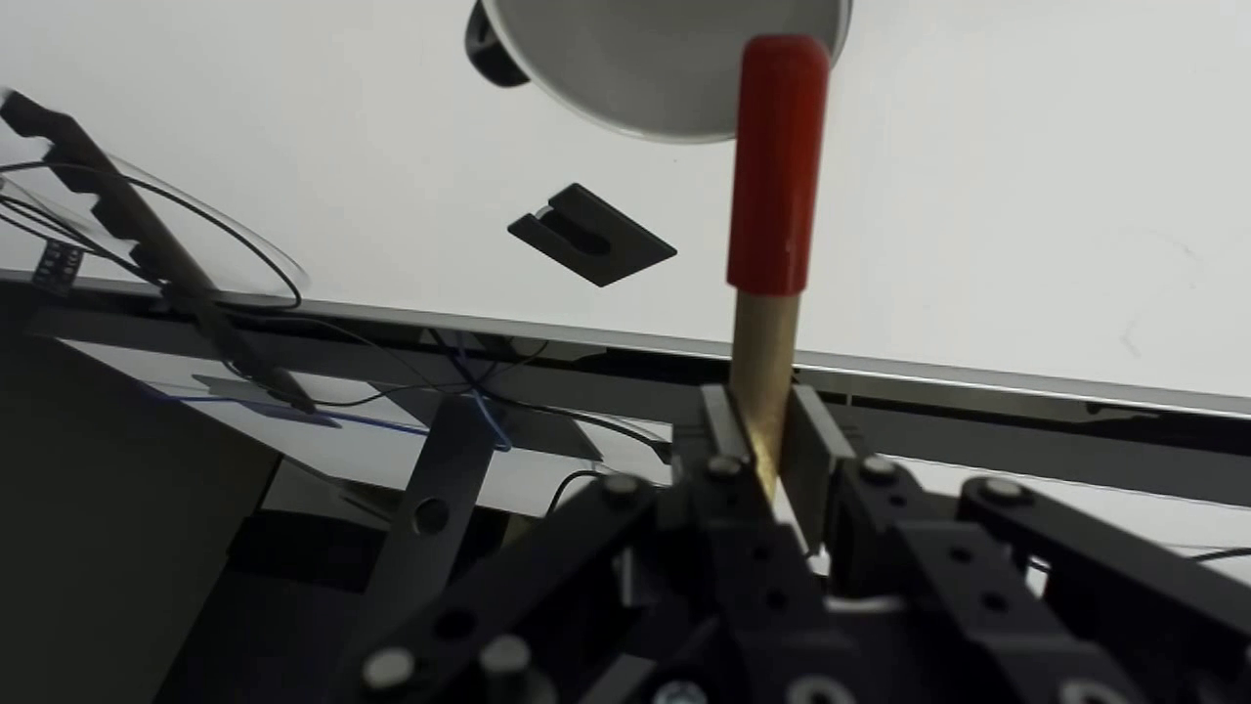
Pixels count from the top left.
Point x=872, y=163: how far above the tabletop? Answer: 0.0 cm
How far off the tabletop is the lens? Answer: 22.6 cm
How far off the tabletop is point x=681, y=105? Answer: 9.1 cm
